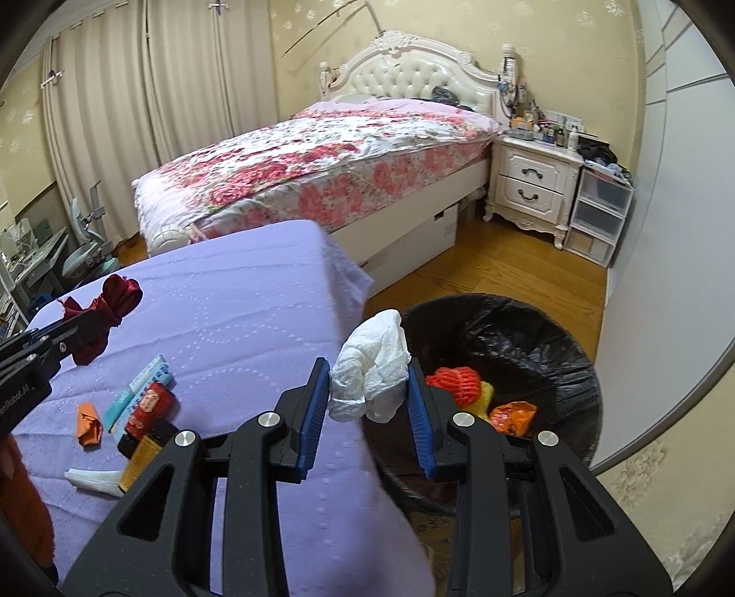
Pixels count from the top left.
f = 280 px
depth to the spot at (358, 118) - 149.0 centimetres
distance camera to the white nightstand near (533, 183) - 127.9 centimetres
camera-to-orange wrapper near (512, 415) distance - 28.5 centimetres
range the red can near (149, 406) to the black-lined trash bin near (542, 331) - 41.8 centimetres
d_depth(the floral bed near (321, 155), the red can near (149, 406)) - 57.2 centimetres
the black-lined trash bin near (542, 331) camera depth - 31.1 centimetres
